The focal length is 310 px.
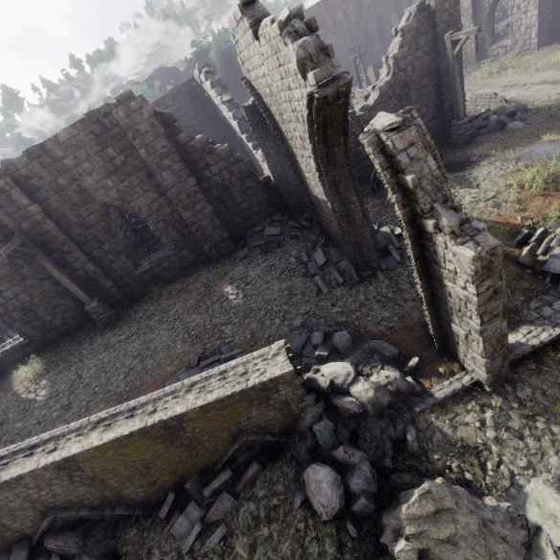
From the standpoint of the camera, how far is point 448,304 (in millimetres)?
6070

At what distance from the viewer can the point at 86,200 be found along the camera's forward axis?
496 inches

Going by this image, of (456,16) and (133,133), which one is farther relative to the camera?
(456,16)

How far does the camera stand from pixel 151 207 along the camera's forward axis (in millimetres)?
13421

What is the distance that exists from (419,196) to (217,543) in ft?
25.4

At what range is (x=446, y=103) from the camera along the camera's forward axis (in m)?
15.3

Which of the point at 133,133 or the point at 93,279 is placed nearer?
the point at 133,133

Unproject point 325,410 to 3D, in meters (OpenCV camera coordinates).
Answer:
(1.02, 2.90, 6.86)

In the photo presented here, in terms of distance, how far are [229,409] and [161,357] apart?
496 centimetres

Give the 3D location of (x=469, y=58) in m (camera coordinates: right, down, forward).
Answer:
(16.20, -18.99, 25.33)

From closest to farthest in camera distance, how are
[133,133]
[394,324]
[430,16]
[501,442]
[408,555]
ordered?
[408,555] < [501,442] < [394,324] < [133,133] < [430,16]

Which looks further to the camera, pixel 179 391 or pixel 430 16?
pixel 430 16

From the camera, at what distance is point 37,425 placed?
10206 millimetres

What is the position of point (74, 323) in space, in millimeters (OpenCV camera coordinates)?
(-9490, 1981, 14650)

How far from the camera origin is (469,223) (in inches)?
193

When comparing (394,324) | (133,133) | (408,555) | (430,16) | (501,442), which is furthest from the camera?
(430,16)

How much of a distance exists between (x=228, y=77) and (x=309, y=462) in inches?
1630

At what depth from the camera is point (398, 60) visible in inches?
542

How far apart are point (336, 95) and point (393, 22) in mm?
41908

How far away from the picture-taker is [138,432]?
5995 millimetres

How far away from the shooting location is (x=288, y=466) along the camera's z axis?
6.95m

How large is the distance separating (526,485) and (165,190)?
46.3 ft

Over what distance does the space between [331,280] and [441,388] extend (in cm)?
452
